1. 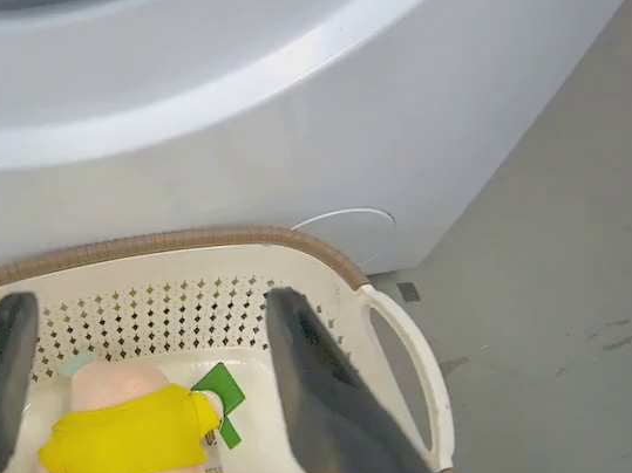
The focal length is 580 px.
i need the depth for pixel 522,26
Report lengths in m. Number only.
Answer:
0.335
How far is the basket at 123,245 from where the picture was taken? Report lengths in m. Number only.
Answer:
0.365
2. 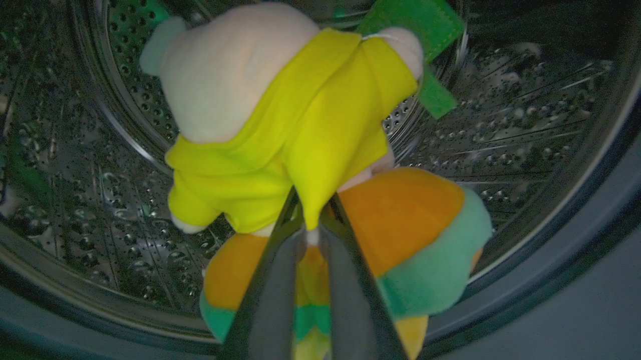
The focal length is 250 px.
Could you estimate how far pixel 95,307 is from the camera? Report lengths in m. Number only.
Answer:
0.135
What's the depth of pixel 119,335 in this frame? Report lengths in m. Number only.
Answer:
0.135
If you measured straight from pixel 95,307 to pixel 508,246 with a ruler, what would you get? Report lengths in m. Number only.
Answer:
0.256
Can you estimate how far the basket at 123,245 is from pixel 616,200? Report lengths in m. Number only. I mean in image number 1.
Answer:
0.565
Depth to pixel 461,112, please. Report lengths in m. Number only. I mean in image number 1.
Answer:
0.379
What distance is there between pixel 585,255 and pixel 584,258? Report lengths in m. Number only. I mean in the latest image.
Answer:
0.002
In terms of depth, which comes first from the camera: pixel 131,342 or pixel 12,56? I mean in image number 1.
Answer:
pixel 12,56
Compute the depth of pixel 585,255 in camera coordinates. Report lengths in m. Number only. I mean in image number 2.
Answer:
0.121
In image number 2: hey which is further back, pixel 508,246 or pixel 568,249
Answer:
pixel 508,246
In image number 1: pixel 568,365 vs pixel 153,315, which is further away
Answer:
pixel 568,365
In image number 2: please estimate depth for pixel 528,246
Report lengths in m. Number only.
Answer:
0.145
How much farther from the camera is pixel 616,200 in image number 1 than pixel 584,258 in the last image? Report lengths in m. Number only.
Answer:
0.594
